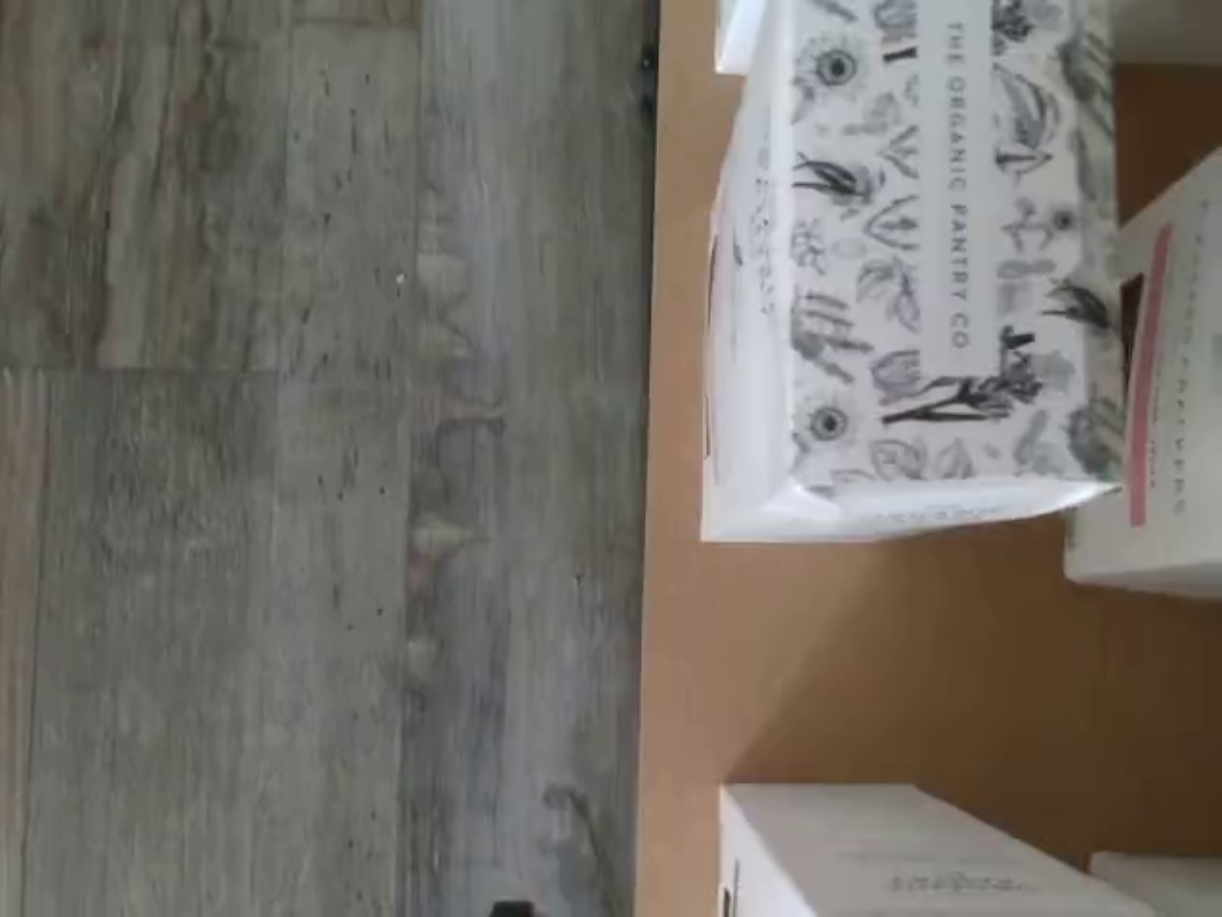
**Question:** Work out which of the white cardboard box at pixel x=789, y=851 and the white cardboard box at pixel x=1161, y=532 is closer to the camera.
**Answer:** the white cardboard box at pixel x=789, y=851

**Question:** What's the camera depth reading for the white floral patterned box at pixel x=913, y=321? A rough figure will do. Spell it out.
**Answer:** twenty-two centimetres

